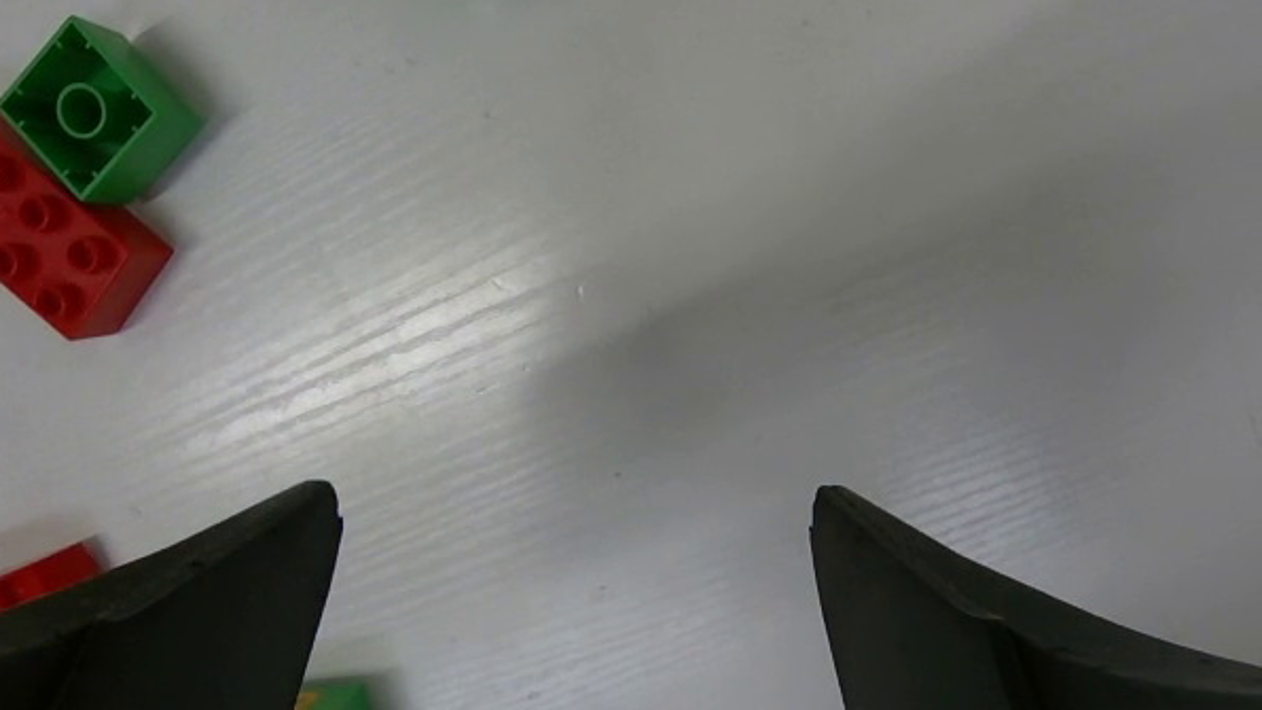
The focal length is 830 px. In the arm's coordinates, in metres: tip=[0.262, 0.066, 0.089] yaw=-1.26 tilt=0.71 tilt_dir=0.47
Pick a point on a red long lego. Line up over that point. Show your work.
Red long lego: pixel (79, 261)
Going straight down, the gripper lands at: (624, 421)
Error right in the picture ≈ -0.140 m
Error up in the picture ≈ 0.043 m
Picture right, in the arm's axes = (cos(yaw), sin(yaw)) = (cos(-1.26), sin(-1.26)) = (0.306, -0.952)
Picture up, in the arm's axes = (-sin(yaw), cos(yaw)) = (0.952, 0.306)
Move = error right × picture right + error up × picture up = -0.140 × (0.306, -0.952) + 0.043 × (0.952, 0.306) = (-0.002, 0.146) m
Target = tip + move = (0.262, 0.066) + (-0.002, 0.146) = (0.260, 0.212) m
Length of the move = √((-0.002)² + 0.146²) = 0.146 m
Already lined up (within 0.02 m)? 0.146 ≥ 0.02, so no
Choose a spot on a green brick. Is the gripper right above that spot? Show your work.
Green brick: pixel (92, 107)
Going straight down, the gripper lands at: (624, 421)
Error right in the picture ≈ -0.135 m
Error up in the picture ≈ 0.082 m
Picture right, in the arm's axes = (cos(yaw), sin(yaw)) = (cos(-1.26), sin(-1.26)) = (0.306, -0.952)
Picture up, in the arm's axes = (-sin(yaw), cos(yaw)) = (0.952, 0.306)
Move = error right × picture right + error up × picture up = -0.135 × (0.306, -0.952) + 0.082 × (0.952, 0.306) = (0.037, 0.154) m
Target = tip + move = (0.262, 0.066) + (0.037, 0.154) = (0.299, 0.220) m
Length of the move = √(0.037² + 0.154²) = 0.158 m
Lined up (within 0.02 m)? 0.158 ≥ 0.02, so no
